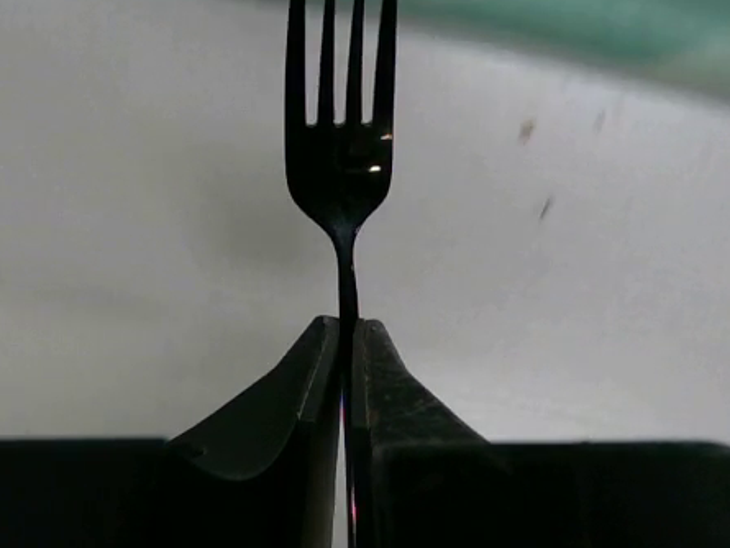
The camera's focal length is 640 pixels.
The point at (589,12) is farther from the camera than the black fork at pixel (340,169) by 5.3 centimeters.
Relative to the camera, the point at (473,27) sits at a depth of 20.5 centimeters.
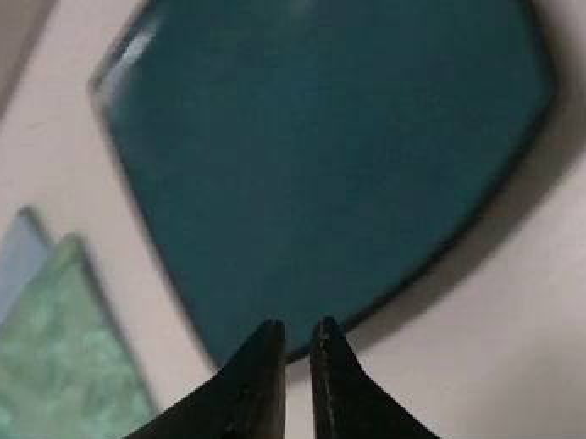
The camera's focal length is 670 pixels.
The point at (112,178) is farther from the camera than the plate at pixel (336,75) by 11.2 centimeters.
Relative to the camera, the point at (317,251) sits at a depth of 23.7 centimeters.
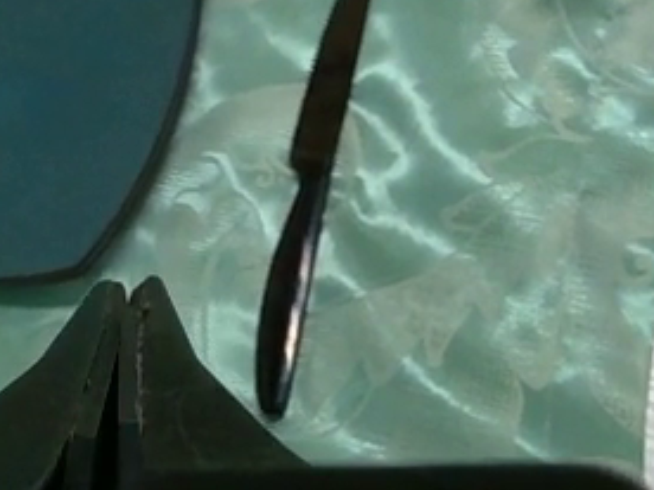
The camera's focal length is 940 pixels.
The point at (534,282) is farther from the camera than the point at (413,486) by 30.1 centimeters.
Relative to the camera, the point at (122,31) sits at a depth of 40.4 centimeters.
